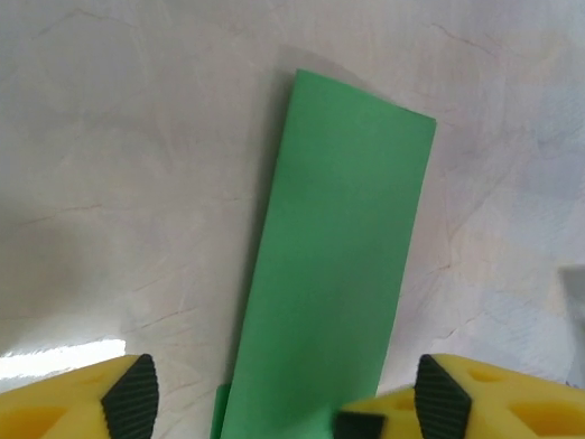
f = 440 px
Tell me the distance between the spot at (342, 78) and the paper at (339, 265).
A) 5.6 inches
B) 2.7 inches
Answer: B) 2.7 inches
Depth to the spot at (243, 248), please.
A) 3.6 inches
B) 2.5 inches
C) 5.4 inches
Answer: C) 5.4 inches
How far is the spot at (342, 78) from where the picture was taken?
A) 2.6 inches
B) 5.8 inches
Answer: B) 5.8 inches
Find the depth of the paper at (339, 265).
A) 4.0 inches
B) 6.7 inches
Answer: B) 6.7 inches
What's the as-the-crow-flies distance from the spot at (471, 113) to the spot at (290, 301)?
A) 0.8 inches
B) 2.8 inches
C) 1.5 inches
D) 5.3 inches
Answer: D) 5.3 inches
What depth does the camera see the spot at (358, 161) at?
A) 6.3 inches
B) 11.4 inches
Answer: A) 6.3 inches
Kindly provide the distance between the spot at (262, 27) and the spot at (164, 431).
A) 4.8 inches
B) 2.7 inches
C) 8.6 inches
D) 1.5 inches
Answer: A) 4.8 inches
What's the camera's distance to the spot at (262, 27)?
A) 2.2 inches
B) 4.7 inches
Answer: B) 4.7 inches
